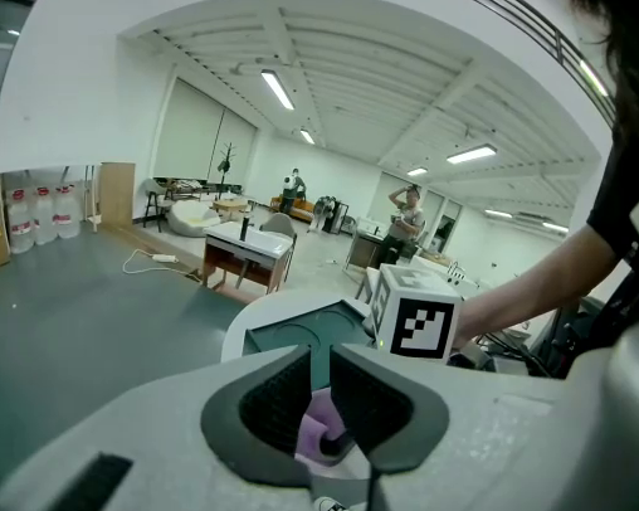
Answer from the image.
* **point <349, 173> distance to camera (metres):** 4.61
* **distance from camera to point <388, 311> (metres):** 0.15
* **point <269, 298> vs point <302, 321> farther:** point <269, 298>
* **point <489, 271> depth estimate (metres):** 4.42
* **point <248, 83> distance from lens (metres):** 2.59
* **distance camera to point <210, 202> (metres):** 3.55
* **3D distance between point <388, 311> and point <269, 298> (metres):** 0.37
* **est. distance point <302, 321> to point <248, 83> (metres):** 4.13
